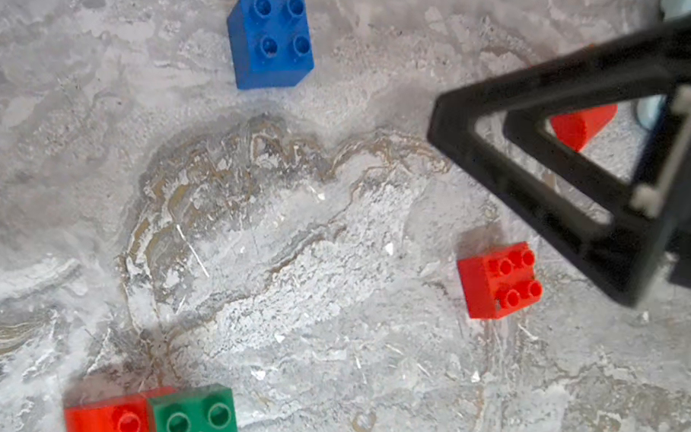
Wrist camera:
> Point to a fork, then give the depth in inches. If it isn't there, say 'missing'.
missing
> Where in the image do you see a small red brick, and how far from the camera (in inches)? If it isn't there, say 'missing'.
501,278, 11.5 inches
